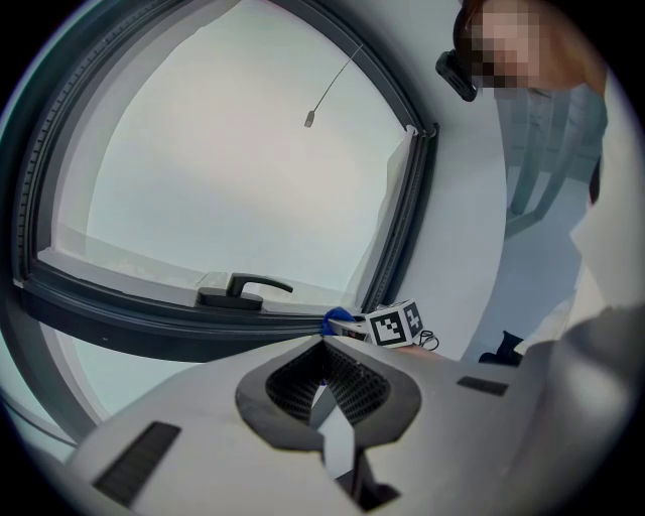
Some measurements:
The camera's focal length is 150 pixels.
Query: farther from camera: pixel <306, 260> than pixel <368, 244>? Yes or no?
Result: No
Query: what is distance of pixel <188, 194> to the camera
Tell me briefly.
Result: Maybe 184 millimetres.
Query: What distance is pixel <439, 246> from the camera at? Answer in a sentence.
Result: It's roughly 396 millimetres from the lens.
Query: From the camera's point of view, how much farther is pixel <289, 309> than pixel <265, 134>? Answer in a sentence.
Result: The gap is 107 millimetres.
